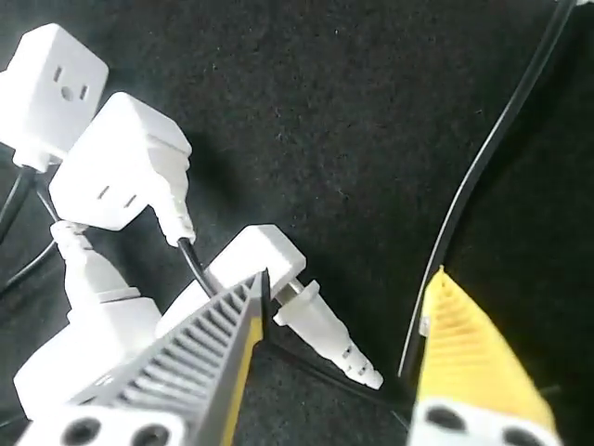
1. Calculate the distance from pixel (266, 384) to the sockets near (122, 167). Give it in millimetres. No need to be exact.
91
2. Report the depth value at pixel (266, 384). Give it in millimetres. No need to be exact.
149
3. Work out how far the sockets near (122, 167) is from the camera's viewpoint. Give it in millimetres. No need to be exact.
148
